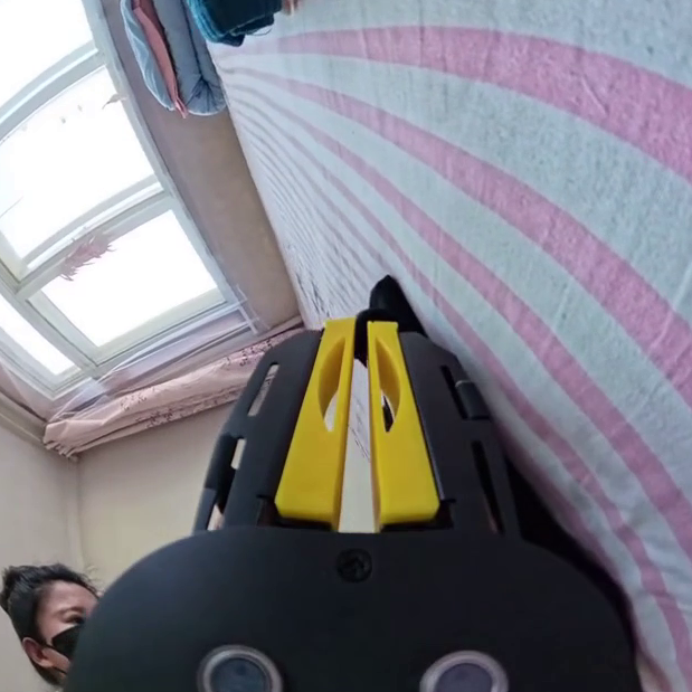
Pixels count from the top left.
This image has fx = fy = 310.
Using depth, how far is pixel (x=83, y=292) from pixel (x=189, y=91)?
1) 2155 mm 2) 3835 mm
1
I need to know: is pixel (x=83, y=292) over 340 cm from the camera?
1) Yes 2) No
2
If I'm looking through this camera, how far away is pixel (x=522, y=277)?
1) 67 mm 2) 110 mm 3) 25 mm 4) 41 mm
2
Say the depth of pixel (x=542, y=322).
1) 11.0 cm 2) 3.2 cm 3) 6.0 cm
1
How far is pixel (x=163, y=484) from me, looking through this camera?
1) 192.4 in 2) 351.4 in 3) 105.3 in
3
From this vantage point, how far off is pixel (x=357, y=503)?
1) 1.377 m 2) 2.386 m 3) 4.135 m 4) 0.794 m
2
